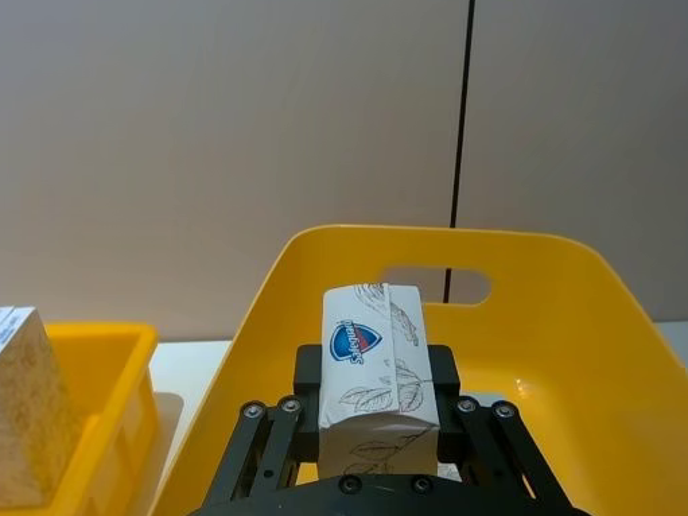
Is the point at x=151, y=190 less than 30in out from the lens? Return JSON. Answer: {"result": true}
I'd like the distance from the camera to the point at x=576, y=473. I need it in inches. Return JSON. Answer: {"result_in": 12.5}
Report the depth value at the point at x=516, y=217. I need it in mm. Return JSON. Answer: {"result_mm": 419}
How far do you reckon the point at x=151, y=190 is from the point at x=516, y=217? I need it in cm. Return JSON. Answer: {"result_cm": 28.2}
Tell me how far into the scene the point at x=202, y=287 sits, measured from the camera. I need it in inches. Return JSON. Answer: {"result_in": 17.1}
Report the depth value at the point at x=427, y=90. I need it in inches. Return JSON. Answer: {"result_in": 14.6}
